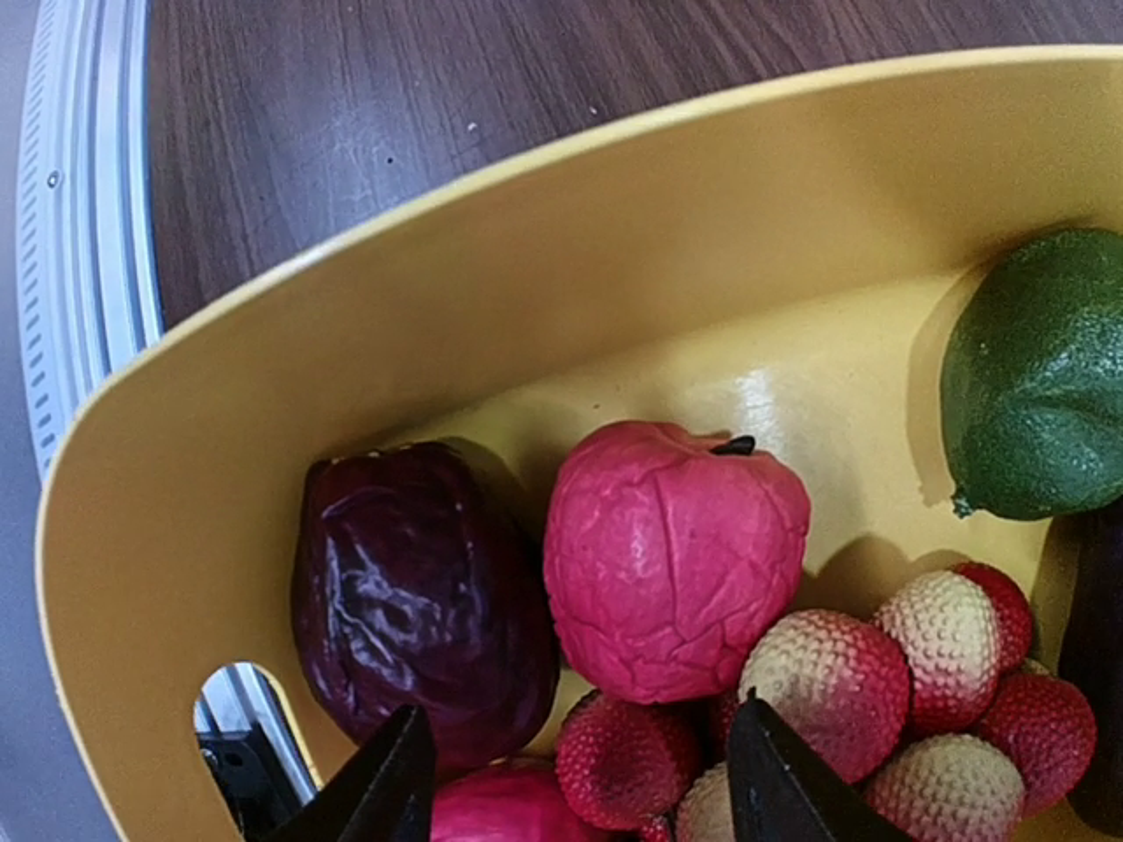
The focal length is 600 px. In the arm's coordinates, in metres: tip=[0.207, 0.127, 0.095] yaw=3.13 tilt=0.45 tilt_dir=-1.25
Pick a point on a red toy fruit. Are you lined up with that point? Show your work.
Red toy fruit: pixel (676, 530)
Spot straight below the gripper: (600, 672)
Error right in the image ~ 0.016 m
Error up in the image ~ 0.032 m
Image right, in the arm's axes = (cos(yaw), sin(yaw)) = (cos(3.13), sin(3.13)) = (-1.000, 0.012)
Image up, in the arm's axes = (-sin(yaw), cos(yaw)) = (-0.012, -1.000)
Move = error right * image right + error up * image up = 0.016 * (-1.000, 0.012) + 0.032 * (-0.012, -1.000) = (-0.016, -0.032) m
Goal = tip + move = (0.207, 0.127) + (-0.016, -0.032) = (0.191, 0.095) m
Length of the move = sqrt((-0.016)**2 + (-0.032)**2) = 0.036 m
Lined up (within 0.02 m)? 0.036 >= 0.02, so no
